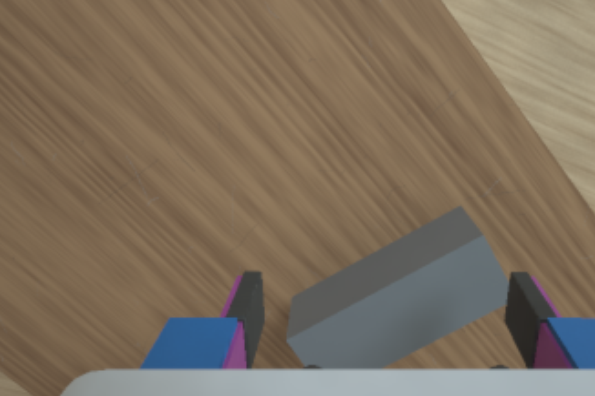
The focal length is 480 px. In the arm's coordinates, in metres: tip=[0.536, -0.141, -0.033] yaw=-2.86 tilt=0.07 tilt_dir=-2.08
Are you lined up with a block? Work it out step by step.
Block: at (398, 298)
Going straight down, the gripper lands at: (369, 222)
Error right in the picture: about 0.009 m
Error up in the picture: about -0.017 m
Picture right, in the arm's axes = (cos(yaw), sin(yaw)) = (cos(-2.86), sin(-2.86)) = (-0.961, -0.278)
Picture up, in the arm's axes = (-sin(yaw), cos(yaw)) = (0.278, -0.961)
Move = error right * picture right + error up * picture up = 0.009 * (-0.961, -0.278) + (-0.017) * (0.278, -0.961) = (-0.013, 0.014) m
Goal = tip + move = (0.536, -0.141) + (-0.013, 0.014) = (0.523, -0.127) m
Distance to move = sqrt((-0.013)^2 + 0.014^2) = 0.019 m
Lined up (within 0.02 m)? 0.019 < 0.02, so yes
